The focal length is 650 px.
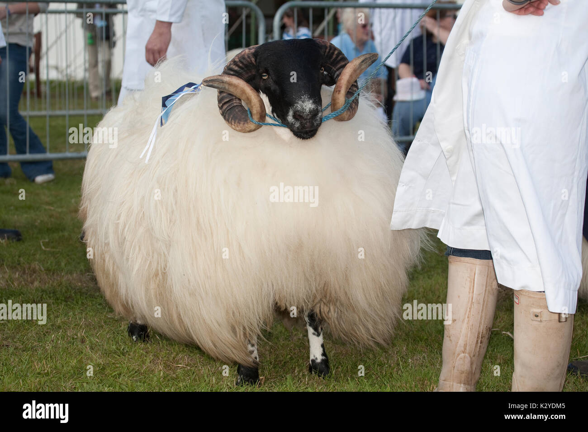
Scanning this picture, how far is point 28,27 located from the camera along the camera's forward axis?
701 cm

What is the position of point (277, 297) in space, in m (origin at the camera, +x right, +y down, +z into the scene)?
(-0.07, 0.37, 2.93)

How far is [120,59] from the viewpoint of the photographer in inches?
561

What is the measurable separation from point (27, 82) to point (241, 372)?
5913 millimetres

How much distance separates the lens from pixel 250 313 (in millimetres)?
2895

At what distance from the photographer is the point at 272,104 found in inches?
111

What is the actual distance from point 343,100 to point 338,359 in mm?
1374

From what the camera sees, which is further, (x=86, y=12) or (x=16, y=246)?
(x=86, y=12)

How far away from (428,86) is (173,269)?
566 centimetres

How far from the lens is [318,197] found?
9.23 feet

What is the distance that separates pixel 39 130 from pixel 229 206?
30.0ft

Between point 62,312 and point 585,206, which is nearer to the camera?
point 585,206

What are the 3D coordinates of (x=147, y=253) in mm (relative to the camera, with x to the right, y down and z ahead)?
(-694, 176, 3070)

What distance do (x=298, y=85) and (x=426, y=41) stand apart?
540 cm

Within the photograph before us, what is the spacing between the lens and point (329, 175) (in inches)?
111

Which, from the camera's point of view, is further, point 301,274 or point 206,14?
point 206,14

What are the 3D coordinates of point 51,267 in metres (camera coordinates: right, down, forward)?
(-1.76, 0.37, 4.71)

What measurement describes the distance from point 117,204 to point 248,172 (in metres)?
0.80

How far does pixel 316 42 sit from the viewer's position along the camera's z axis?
2.87 metres

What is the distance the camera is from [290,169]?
279 cm
